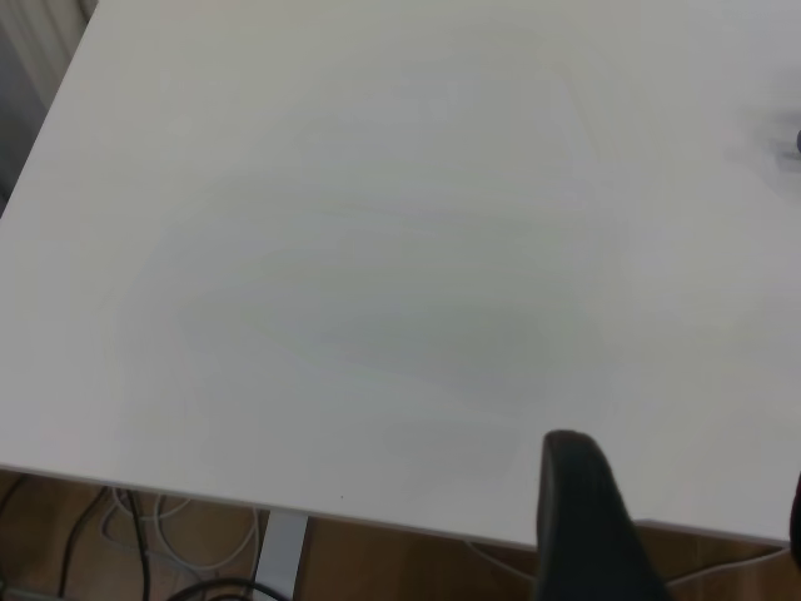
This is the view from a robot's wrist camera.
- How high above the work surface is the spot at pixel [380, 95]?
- 0 mm
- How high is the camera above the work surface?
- 459 mm
